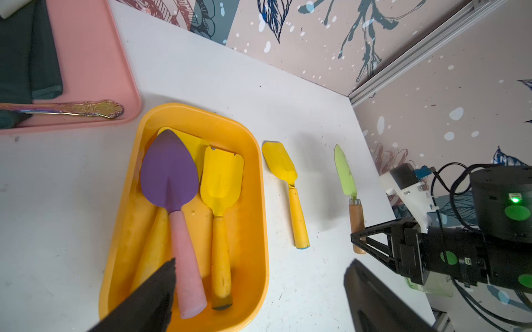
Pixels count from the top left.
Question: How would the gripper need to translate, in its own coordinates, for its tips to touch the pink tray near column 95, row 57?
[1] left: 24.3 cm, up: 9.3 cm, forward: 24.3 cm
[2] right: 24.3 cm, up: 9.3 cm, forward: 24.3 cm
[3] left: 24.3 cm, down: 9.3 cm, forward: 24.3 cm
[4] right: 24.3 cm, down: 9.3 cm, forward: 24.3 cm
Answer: [1]

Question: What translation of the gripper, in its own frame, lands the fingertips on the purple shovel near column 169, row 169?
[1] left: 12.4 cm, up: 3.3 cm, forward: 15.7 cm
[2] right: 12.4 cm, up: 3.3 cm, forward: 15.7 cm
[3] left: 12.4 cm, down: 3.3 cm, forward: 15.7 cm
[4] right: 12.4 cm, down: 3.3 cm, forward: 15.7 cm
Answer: [3]

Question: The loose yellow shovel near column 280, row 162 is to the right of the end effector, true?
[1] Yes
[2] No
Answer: [1]

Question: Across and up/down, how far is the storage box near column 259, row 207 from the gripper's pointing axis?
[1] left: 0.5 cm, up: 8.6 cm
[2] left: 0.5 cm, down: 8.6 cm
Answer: [2]

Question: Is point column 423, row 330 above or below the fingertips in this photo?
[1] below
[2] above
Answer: [1]

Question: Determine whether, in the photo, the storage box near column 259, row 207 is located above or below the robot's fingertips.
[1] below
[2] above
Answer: [2]

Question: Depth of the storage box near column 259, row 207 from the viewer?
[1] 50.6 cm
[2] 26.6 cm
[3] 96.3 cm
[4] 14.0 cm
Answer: [2]

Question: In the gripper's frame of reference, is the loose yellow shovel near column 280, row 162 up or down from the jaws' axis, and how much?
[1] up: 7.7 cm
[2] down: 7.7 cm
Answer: [2]

